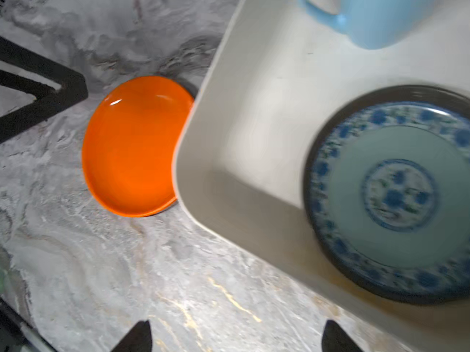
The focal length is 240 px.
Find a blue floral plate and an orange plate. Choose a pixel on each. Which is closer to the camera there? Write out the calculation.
Blue floral plate: pixel (418, 195), depth ~ 19.4 cm
Orange plate: pixel (137, 122), depth ~ 29.8 cm
Depths: 19.4 < 29.8
Closer: blue floral plate
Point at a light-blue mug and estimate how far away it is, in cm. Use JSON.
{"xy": [382, 10], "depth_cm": 18.6}
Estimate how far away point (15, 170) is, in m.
0.358
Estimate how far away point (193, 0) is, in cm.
30.5
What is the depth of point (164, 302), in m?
0.263
